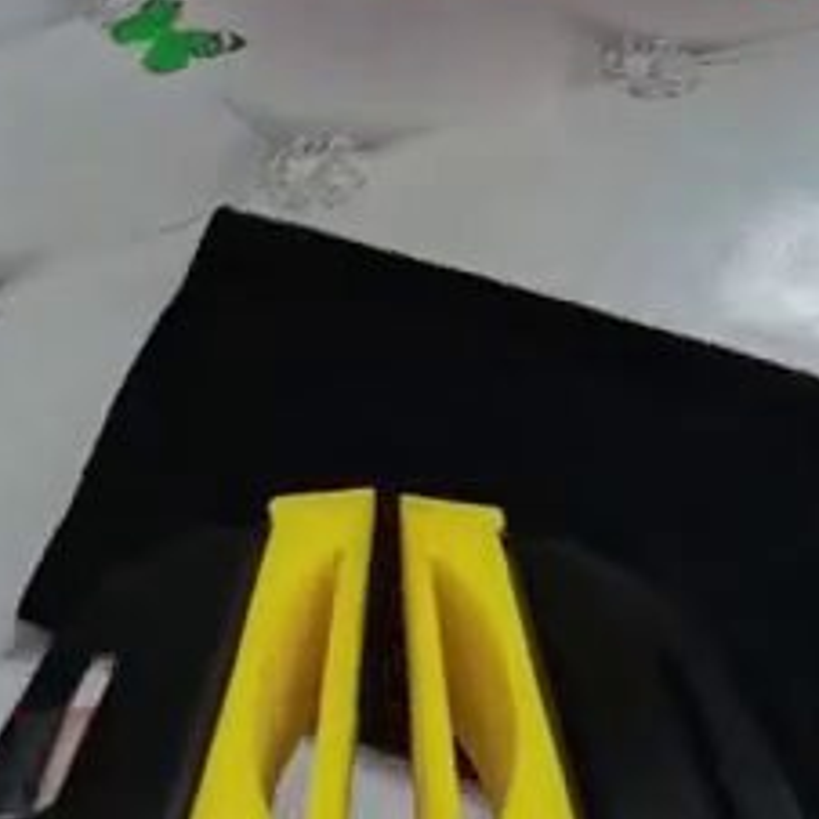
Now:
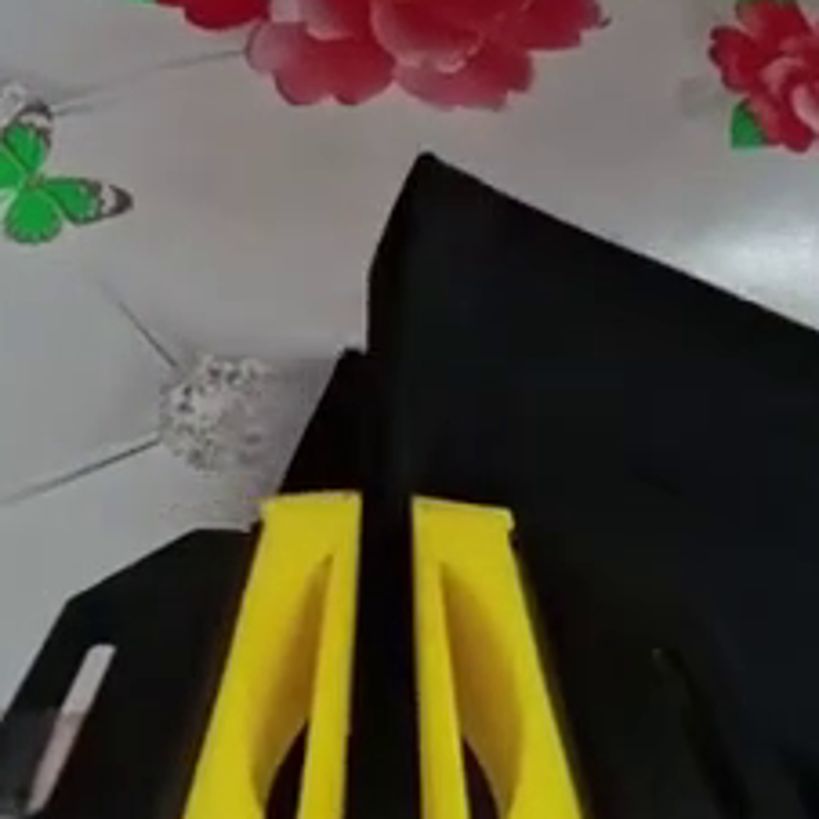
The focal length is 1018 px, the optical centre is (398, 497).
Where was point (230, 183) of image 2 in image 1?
[327, 23]
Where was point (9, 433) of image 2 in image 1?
[137, 197]
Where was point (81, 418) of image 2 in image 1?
[198, 183]
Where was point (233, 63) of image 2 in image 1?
out of view
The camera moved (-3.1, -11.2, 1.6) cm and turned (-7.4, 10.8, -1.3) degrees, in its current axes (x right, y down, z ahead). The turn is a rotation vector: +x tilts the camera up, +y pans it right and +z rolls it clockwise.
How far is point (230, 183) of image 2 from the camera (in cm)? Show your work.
Same point in image 1: (327, 23)
Lens distortion: too large to triangulate
Estimated depth ≈ 27.1 cm
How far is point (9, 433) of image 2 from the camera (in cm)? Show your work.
Same point in image 1: (137, 197)
Lens distortion: too large to triangulate
Estimated depth ≈ 24.3 cm
